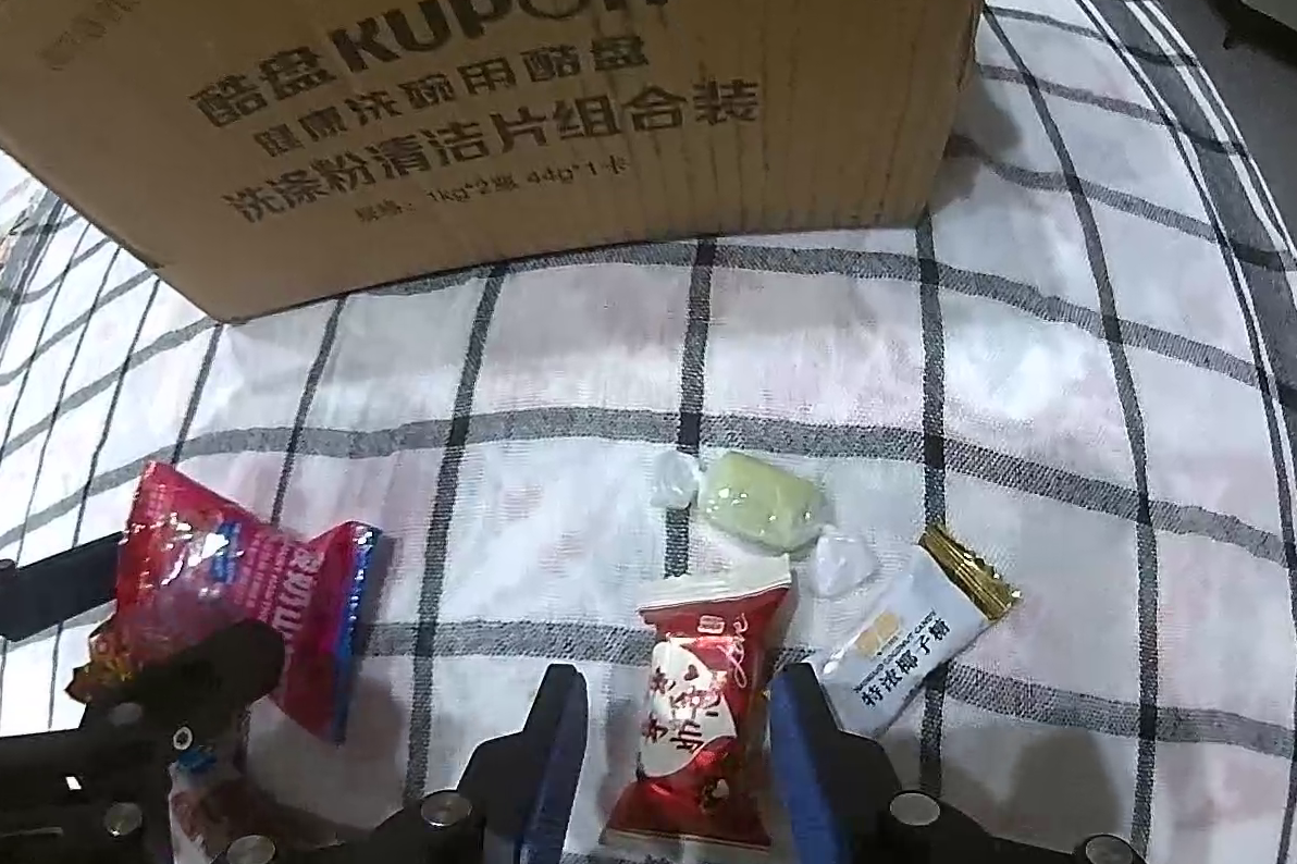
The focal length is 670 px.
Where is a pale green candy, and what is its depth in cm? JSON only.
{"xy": [767, 506], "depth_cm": 14.6}
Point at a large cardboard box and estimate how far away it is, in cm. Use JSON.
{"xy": [405, 15], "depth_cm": 9.2}
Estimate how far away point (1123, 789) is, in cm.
12.5
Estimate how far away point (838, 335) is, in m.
0.164
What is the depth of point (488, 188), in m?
0.148
